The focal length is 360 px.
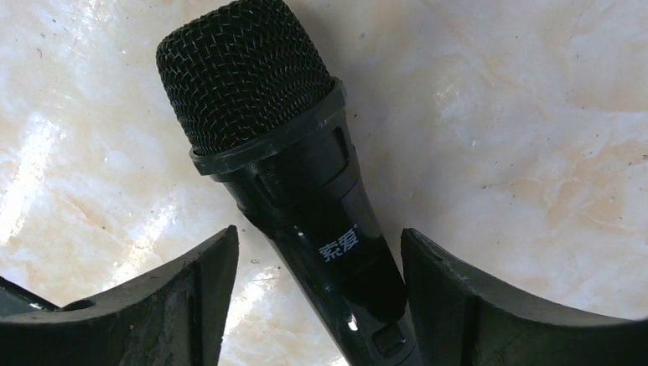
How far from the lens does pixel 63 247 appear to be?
0.559 ft

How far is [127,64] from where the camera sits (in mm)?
131

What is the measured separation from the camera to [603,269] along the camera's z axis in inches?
6.14

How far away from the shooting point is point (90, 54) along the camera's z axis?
0.429 ft

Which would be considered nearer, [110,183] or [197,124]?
[197,124]

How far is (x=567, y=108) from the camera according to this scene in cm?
12.7

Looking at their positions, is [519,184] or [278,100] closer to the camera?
[278,100]

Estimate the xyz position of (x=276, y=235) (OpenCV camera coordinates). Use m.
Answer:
(-0.014, 0.015, 0.106)

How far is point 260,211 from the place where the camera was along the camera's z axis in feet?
0.330

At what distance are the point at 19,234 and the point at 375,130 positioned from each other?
0.170m

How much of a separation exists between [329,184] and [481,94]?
0.069 m

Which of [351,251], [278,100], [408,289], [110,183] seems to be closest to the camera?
[278,100]

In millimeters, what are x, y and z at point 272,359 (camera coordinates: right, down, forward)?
(-28, 95, 194)

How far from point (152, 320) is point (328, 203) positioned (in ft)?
0.165

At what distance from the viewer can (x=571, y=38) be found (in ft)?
0.386

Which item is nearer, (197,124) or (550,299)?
(197,124)

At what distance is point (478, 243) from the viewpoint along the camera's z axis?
154mm

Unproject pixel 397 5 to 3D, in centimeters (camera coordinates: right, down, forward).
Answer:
(2.4, -5.8, 11.7)

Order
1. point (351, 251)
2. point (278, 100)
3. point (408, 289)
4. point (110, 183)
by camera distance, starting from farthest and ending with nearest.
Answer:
point (110, 183) > point (408, 289) > point (351, 251) > point (278, 100)

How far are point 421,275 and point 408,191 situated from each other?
4.0 centimetres

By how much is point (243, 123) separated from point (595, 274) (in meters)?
0.166

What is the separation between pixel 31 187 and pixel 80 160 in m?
0.029

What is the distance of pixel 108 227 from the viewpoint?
0.536 feet
